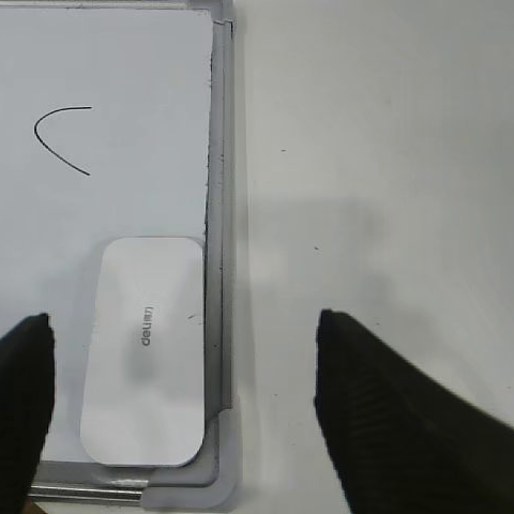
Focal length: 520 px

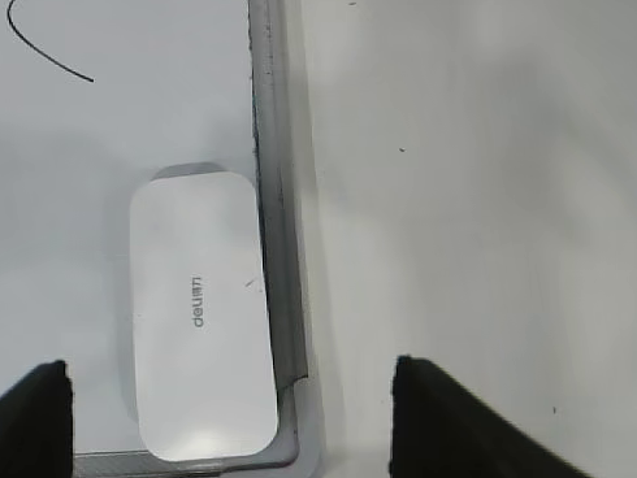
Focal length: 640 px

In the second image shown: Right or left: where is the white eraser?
left
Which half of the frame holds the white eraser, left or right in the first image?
left
